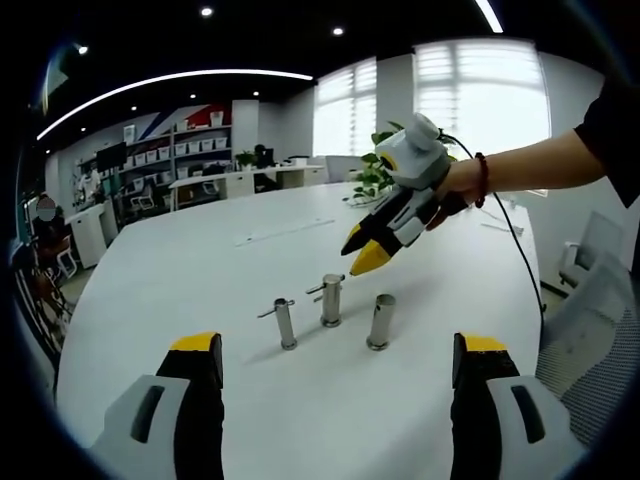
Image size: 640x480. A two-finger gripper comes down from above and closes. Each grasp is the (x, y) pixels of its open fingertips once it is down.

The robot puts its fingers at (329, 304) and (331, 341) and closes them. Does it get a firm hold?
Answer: No

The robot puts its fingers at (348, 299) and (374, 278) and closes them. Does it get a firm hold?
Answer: No

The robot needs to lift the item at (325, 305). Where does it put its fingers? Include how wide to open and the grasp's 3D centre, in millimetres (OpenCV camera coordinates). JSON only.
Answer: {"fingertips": [[309, 300], [356, 300]], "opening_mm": 54, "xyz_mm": [1, 66, 236]}

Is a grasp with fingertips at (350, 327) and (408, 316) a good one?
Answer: Yes

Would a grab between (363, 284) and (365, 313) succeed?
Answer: No

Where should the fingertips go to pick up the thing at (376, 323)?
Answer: [[349, 322], [410, 321]]

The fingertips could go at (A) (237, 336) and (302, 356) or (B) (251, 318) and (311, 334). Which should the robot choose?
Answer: B

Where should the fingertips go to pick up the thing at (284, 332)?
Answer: [[251, 328], [308, 320]]

